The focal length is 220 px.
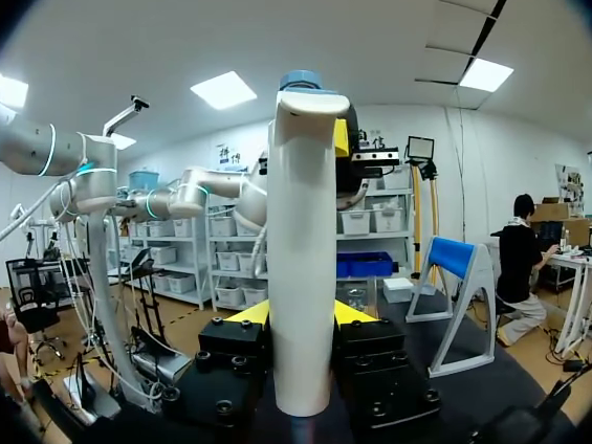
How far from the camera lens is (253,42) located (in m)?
1.457

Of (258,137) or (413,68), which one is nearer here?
(413,68)

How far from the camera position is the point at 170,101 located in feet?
7.179

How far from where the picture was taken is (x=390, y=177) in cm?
201.5

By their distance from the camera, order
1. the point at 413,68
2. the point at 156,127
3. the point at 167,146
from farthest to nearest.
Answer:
the point at 167,146 → the point at 156,127 → the point at 413,68

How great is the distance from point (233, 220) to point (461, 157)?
3.058 metres

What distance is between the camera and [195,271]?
2.630 metres

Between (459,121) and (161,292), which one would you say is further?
(161,292)

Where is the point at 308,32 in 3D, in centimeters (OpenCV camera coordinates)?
(9.1, -160.7, 136.4)

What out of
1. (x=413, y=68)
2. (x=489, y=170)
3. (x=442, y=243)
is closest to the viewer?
(x=442, y=243)

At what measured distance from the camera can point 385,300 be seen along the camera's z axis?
0.803 meters

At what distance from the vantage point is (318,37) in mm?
1414

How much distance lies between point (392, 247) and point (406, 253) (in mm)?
191

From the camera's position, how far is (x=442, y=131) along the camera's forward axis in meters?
2.290

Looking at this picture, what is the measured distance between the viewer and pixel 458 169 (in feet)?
7.354

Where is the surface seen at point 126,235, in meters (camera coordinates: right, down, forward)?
(-3.129, 0.242, 3.182)

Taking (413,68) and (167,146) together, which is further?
(167,146)

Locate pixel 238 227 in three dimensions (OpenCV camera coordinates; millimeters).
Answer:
(-673, 66, 2523)

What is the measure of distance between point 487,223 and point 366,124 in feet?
7.044

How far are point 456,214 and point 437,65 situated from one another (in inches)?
70.99

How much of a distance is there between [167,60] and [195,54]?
12.04 inches

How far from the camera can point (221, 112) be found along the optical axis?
2.715 meters

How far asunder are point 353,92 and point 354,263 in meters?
2.019
